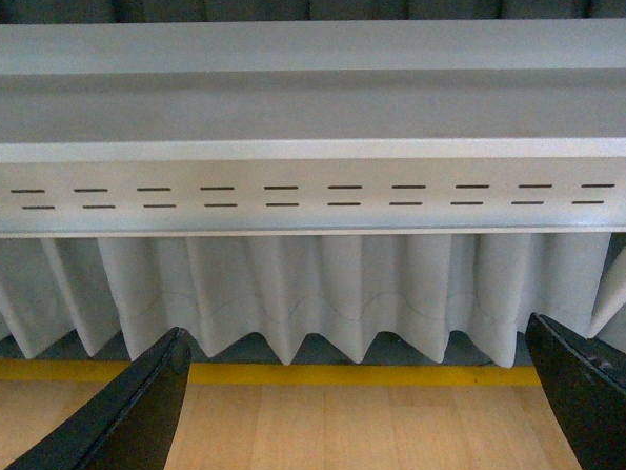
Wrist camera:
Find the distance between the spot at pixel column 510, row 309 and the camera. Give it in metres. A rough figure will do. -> 0.70 m
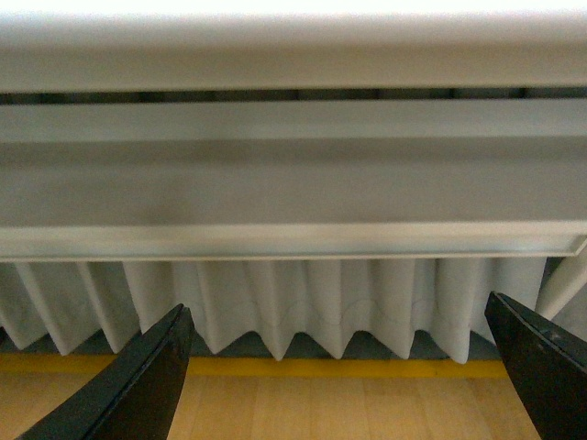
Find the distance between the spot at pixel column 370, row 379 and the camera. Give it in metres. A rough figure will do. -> 0.79 m
